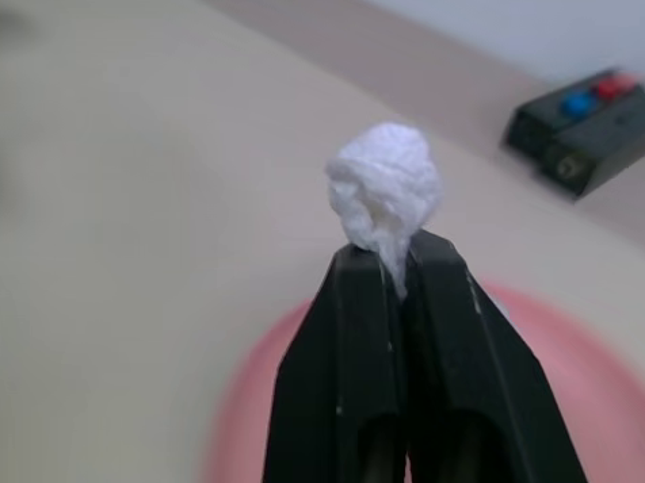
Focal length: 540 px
Measure the straight-line distance from the crumpled white paper wad at 382,187 to the spot at pixel 262,337.
Answer: about 177 mm
Measure the straight-line distance from the spot at pixel 611,157 to the spot at pixel 401,186.
Answer: about 336 mm
Measure the straight-line distance from the spot at pixel 401,283 to the spot at pixel 310,325.
Answer: about 17 mm
Measure the straight-line distance from the spot at pixel 599,250 to the spot at pixel 579,356.
Answer: about 118 mm
i need the depth for the crumpled white paper wad at 382,187
Answer: about 85 mm
What's farther from the viewpoint: the spot at pixel 401,283 or the spot at pixel 579,356?
Answer: the spot at pixel 579,356
Depth estimate for the spot at pixel 262,337, please.
Answer: about 250 mm
